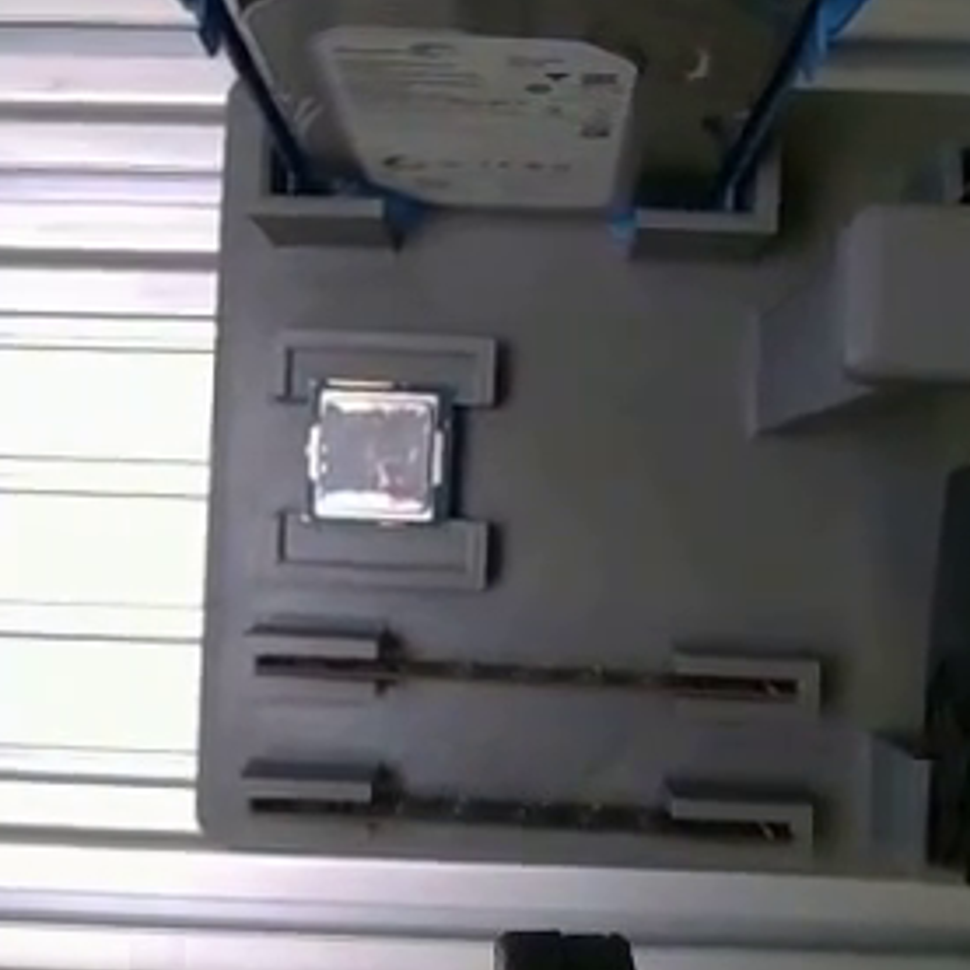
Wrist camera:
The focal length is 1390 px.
[request] Width across the small square silver processor chip near (376,432), please. [inches]
[reply] 1.4
[request] The grey parts tray near (642,656) is how far from the camera (inches)?
[reply] 14.3
